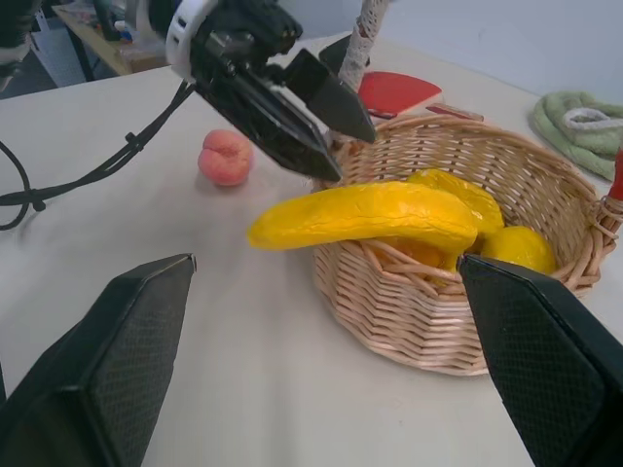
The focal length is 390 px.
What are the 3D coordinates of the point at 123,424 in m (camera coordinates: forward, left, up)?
(0.062, 0.030, -0.032)

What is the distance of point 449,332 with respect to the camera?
22.4cm

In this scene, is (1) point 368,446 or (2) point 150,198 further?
(2) point 150,198

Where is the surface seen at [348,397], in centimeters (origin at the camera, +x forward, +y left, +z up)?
(23.8, -2.8, -10.3)

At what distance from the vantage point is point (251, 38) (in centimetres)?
18.8

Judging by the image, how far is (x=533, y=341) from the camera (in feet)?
0.228

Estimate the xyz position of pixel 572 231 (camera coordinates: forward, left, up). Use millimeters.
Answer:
(272, -192, 1)

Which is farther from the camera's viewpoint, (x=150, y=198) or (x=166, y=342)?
(x=150, y=198)

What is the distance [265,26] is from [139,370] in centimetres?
17.2

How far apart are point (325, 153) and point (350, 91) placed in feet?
0.248

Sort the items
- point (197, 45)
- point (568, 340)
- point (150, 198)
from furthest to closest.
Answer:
point (150, 198) > point (197, 45) > point (568, 340)

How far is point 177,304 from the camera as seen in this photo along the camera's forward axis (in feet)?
0.296

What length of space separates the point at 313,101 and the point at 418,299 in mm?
137

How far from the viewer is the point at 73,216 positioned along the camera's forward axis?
358 mm

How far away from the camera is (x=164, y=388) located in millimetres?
82

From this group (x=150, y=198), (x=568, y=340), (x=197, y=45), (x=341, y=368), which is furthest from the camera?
(x=150, y=198)

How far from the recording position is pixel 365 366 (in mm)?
253

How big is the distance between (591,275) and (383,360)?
13.3 centimetres

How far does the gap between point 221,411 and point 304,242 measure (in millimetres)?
115

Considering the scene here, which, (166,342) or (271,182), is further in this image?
(271,182)

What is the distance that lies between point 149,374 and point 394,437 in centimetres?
19.3

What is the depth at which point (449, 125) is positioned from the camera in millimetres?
332

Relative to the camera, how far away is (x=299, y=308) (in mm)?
286
